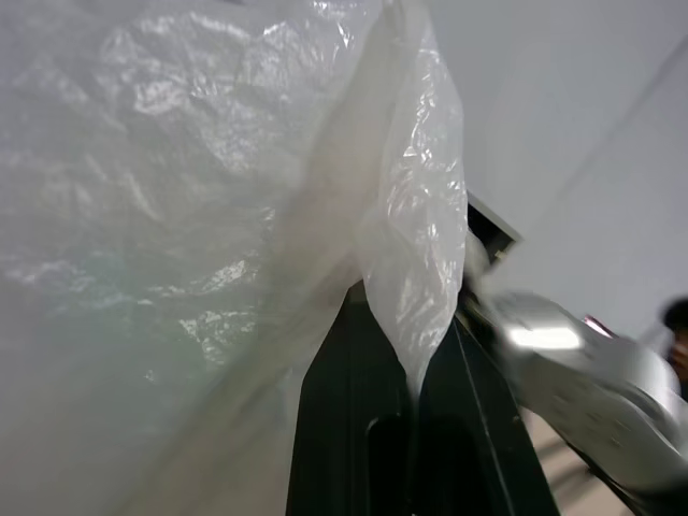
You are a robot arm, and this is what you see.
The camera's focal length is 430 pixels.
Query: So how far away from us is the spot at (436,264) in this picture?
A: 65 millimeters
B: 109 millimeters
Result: A: 65 millimeters
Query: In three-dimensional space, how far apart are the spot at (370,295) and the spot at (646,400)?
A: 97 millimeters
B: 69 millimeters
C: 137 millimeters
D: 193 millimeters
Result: D: 193 millimeters
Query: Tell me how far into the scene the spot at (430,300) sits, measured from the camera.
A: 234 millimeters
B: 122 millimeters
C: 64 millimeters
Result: C: 64 millimeters
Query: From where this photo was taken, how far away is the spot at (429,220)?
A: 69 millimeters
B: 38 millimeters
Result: A: 69 millimeters
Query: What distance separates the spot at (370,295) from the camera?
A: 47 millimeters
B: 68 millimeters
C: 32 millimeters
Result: B: 68 millimeters
